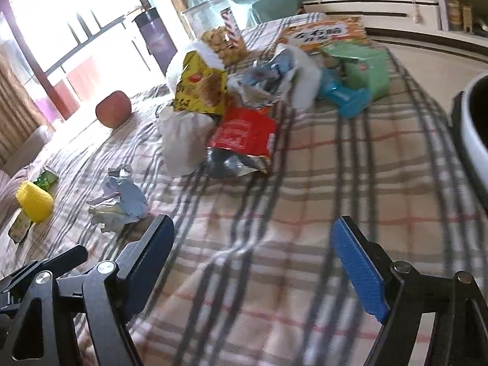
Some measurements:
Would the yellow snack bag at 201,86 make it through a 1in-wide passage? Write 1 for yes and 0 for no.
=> 0
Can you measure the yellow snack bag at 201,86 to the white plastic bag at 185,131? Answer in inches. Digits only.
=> 1.9
